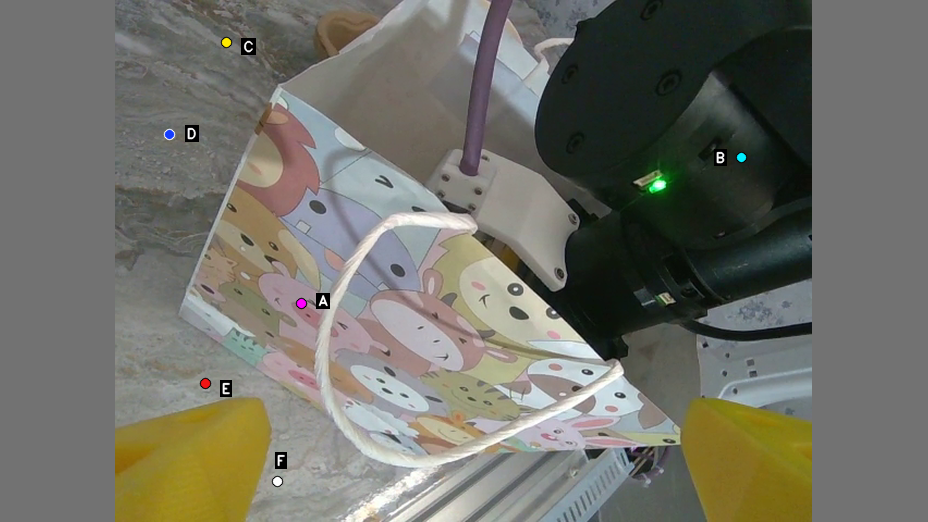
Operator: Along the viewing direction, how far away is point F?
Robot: About 31.6 cm
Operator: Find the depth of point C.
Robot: About 40.8 cm
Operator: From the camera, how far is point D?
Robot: About 35.0 cm
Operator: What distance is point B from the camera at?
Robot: About 10.5 cm
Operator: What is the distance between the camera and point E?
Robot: About 30.9 cm
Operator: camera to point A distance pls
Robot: About 20.9 cm
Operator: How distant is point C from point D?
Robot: About 12.1 cm
